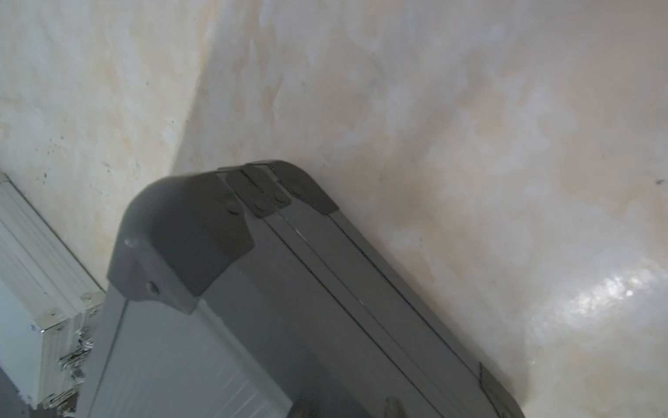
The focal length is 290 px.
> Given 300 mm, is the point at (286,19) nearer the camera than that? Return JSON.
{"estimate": true}
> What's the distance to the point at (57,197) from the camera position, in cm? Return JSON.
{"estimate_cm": 35.2}
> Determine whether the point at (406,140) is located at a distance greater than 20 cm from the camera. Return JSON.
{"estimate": false}
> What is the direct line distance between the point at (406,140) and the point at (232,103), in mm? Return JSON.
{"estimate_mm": 118}
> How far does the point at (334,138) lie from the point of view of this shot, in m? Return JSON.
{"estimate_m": 0.172}
